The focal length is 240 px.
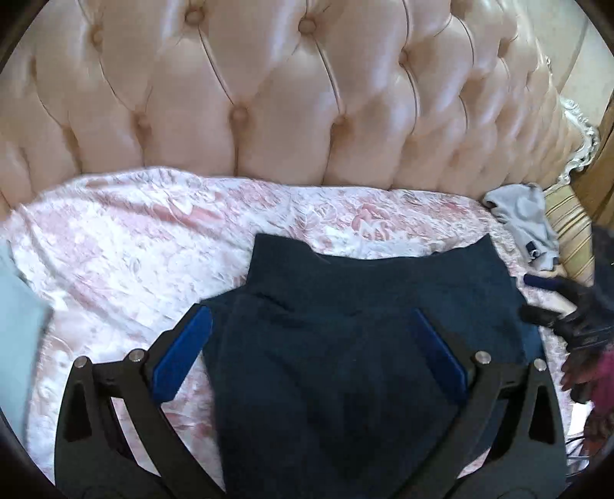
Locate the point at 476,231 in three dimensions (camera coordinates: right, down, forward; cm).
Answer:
(33.0, -2.2, 38.5)

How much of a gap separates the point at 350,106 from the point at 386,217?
166 millimetres

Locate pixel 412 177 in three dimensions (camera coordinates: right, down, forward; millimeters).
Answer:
(192, -121, 400)

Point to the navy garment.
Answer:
(345,345)

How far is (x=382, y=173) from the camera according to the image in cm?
37.2

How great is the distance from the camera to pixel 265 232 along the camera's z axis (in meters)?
0.255

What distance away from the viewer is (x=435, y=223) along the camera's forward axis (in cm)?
35.6

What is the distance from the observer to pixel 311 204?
0.319 metres

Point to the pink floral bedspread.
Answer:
(134, 238)

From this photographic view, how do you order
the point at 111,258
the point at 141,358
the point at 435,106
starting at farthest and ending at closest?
the point at 435,106
the point at 111,258
the point at 141,358

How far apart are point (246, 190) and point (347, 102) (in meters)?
0.171

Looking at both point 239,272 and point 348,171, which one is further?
point 348,171

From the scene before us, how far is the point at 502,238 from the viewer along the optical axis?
1.339ft

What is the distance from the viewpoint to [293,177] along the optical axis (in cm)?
32.7

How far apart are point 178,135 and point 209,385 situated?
0.858 feet

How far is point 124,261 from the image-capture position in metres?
0.169

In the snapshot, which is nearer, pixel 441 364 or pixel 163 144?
pixel 441 364

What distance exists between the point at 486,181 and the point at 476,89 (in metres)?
0.275

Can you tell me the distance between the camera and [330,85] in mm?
236
